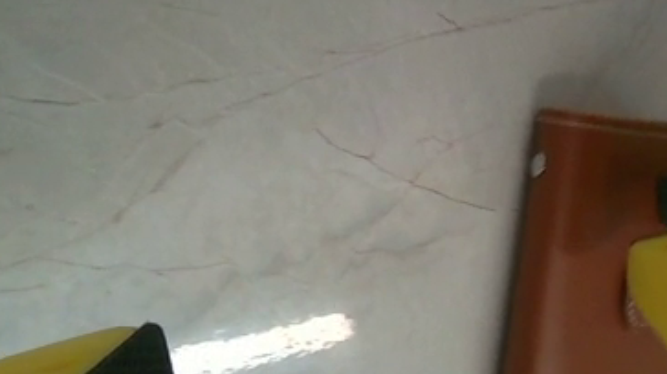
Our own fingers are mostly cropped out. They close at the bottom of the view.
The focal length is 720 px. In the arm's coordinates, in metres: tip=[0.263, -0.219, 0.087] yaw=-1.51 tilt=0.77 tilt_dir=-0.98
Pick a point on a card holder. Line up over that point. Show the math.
Card holder: at (590, 321)
Spot straight below the gripper: (215, 243)
Offset right in the picture ≈ 0.103 m
Offset up in the picture ≈ -0.040 m
Picture right, in the arm's axes = (cos(yaw), sin(yaw)) = (cos(-1.51), sin(-1.51)) = (0.061, -0.998)
Picture up, in the arm's axes = (-sin(yaw), cos(yaw)) = (0.998, 0.061)
Move = offset right * picture right + offset up * picture up = 0.103 * (0.061, -0.998) + (-0.040) * (0.998, 0.061) = (-0.034, -0.105) m
Goal = tip + move = (0.263, -0.219) + (-0.034, -0.105) = (0.229, -0.324) m
Distance to move = sqrt((-0.034)^2 + (-0.105)^2) = 0.110 m
Already lined up (within 0.02 m)? 0.110 >= 0.02, so no
